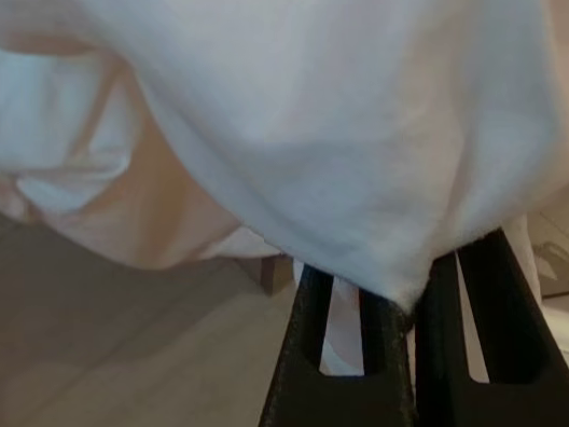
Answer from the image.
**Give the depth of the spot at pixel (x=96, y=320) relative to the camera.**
The picture puts the spot at pixel (x=96, y=320) at a depth of 78.7 centimetres.

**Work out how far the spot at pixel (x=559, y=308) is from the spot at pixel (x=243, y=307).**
In the real scene, the spot at pixel (x=559, y=308) and the spot at pixel (x=243, y=307) are separated by 35.8 centimetres, point to point.

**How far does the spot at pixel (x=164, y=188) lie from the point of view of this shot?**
Seen from the camera, the spot at pixel (x=164, y=188) lies at a depth of 38.8 centimetres.

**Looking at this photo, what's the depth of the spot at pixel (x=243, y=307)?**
The spot at pixel (x=243, y=307) has a depth from the camera of 80.2 centimetres.

